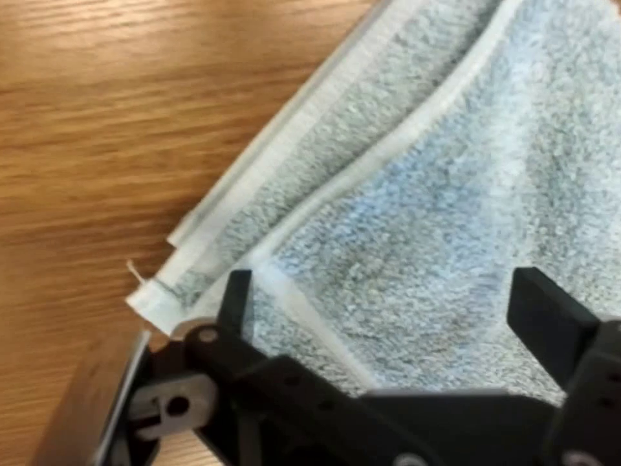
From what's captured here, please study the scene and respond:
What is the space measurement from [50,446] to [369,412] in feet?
0.178

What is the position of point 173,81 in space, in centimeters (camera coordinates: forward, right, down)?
(15.2, -4.4, -4.8)

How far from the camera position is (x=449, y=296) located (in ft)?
0.599

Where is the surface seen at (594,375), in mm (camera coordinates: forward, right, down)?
(91, 54, 27)

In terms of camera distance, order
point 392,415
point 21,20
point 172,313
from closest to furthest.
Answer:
point 392,415 < point 21,20 < point 172,313

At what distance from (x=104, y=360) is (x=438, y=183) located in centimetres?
12.2

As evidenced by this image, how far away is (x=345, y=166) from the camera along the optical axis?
16.6 centimetres

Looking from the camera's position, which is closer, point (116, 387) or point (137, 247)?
point (116, 387)

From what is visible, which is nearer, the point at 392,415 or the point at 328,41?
the point at 392,415

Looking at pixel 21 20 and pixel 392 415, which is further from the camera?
pixel 21 20

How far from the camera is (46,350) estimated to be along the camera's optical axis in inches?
6.76

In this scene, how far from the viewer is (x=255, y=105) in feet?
0.516

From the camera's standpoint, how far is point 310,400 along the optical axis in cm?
8.5

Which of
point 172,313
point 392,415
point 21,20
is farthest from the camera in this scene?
point 172,313

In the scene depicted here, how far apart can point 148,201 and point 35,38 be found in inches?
2.31

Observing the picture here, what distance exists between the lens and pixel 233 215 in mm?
166

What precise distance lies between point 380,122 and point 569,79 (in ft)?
0.224

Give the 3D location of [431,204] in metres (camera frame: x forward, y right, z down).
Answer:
(0.172, 0.044, -0.010)

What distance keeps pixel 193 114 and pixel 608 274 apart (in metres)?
0.169

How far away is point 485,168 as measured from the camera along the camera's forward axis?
172 mm

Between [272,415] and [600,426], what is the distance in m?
0.055

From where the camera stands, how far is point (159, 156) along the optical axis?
158mm

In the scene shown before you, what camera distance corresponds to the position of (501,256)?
0.594ft
